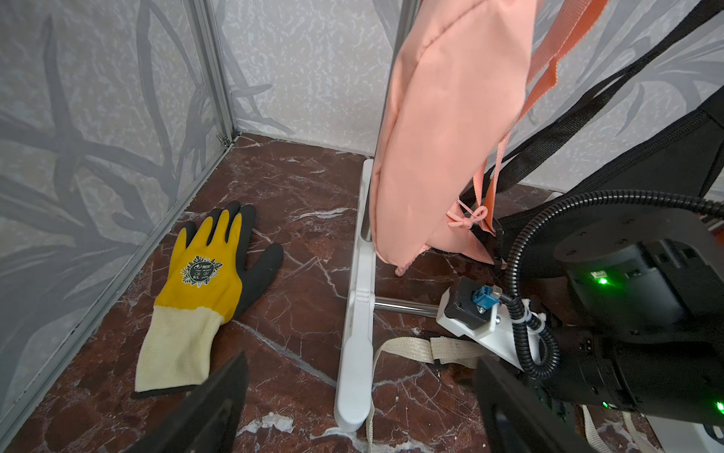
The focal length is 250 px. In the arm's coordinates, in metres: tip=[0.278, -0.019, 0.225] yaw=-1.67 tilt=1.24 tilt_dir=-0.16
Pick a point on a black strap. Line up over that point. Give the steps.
Black strap: at (546, 142)
Spot straight below the gripper: (323, 440)
Error right in the image ≈ 0.194 m
Error up in the image ≈ 0.206 m
Image right, in the arm's axes = (cos(yaw), sin(yaw)) = (cos(-1.67), sin(-1.67)) = (-0.099, -0.995)
Image up, in the arm's axes = (-sin(yaw), cos(yaw)) = (0.995, -0.099)
Move = error right × image right + error up × image up = 0.194 × (-0.099, -0.995) + 0.206 × (0.995, -0.099) = (0.186, -0.213) m
Target = tip + move = (0.278, -0.019) + (0.186, -0.213) = (0.464, -0.232) m
Length of the move = √(0.186² + (-0.213)²) = 0.283 m
Lined up already (within 0.02 m)? 0.283 ≥ 0.02, so no
